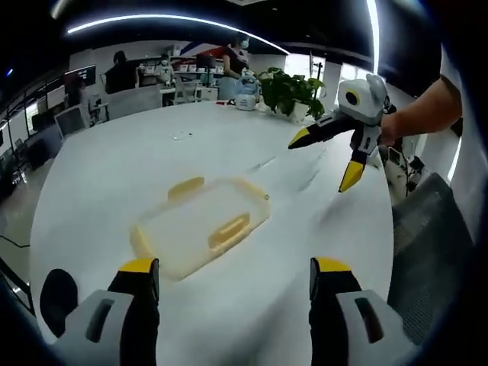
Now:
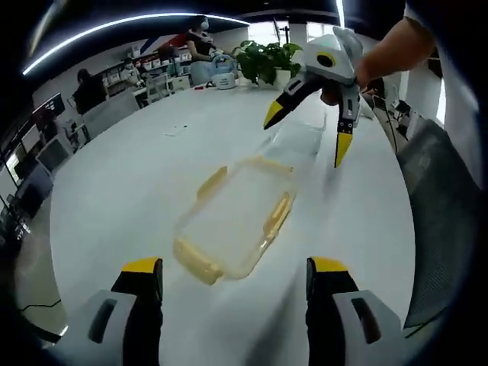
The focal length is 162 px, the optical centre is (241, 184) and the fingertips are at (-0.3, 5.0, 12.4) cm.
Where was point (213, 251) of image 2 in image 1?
[160, 246]
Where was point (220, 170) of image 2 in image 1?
[195, 179]
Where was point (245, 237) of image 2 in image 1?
[195, 246]
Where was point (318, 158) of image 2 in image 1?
[302, 194]
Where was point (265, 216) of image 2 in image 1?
[214, 229]
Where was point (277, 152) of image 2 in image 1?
[261, 179]
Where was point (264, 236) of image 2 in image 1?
[209, 249]
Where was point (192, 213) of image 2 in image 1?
[161, 210]
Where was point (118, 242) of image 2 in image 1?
[91, 215]
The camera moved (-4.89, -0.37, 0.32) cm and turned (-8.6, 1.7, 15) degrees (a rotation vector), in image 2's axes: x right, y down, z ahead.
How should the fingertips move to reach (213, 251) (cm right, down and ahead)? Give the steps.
In image 1: (160, 246)
Lens distortion: too large to triangulate
Depth: about 17.4 cm
Right of the camera: about -3.3 cm
Down from the camera: about 7.7 cm
From the fingertips = (right, down, depth) - fingertips = (-3.3, 7.7, 17.4) - (-0.3, 5.0, 12.4) = (-3.0, 2.7, 5.0) cm
Would closing now pinch that exact spot? no
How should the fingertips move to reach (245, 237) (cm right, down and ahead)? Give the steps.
In image 1: (195, 246)
Lens distortion: too large to triangulate
Depth: about 18.4 cm
Right of the camera: about 0.5 cm
Down from the camera: about 6.2 cm
From the fingertips = (right, down, depth) - fingertips = (0.5, 6.2, 18.4) - (-0.3, 5.0, 12.4) = (0.8, 1.2, 6.0) cm
Would closing now pinch that exact spot? no
